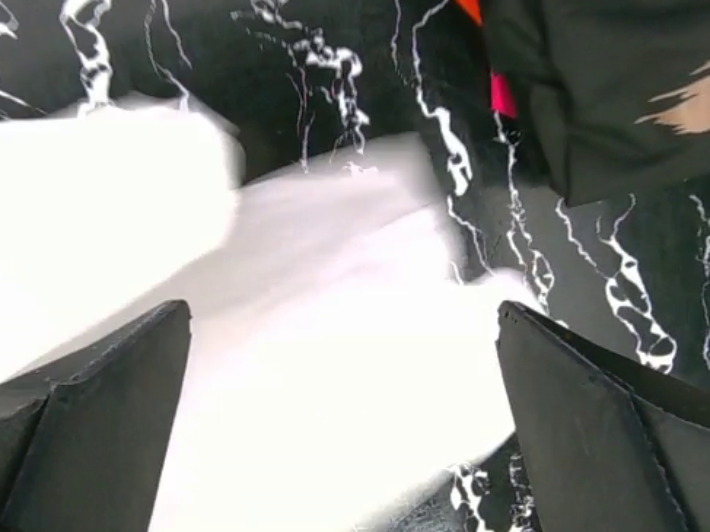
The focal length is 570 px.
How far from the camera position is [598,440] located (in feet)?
0.302

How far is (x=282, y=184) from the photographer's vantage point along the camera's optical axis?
0.329 m

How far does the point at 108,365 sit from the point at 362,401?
0.273m

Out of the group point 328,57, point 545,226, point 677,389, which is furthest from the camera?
point 545,226

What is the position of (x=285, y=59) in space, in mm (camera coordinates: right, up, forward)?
(-39, 116, 315)

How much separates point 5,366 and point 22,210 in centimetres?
9.5

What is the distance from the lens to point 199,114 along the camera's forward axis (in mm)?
317

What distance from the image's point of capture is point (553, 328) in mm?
123

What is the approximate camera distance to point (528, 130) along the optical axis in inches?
11.82

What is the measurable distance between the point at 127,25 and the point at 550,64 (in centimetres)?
22.2

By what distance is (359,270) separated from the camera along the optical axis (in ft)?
1.128

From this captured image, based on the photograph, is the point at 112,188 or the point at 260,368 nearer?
the point at 112,188

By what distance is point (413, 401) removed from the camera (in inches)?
14.33

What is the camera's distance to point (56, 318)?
0.332 m

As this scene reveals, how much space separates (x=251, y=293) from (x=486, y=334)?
0.147 meters

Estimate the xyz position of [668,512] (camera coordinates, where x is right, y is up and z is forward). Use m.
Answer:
(0.039, -0.031, 0.073)

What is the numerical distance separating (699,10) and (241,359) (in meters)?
0.288

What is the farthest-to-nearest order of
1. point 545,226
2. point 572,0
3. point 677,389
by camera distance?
point 545,226, point 572,0, point 677,389

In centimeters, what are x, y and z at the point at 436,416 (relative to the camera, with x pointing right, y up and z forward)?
(5.2, -9.5, 36.8)

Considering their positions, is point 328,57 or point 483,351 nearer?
point 328,57

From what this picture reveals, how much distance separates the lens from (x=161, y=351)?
128 millimetres

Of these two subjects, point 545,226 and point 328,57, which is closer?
point 328,57

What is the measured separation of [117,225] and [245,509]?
19.6cm
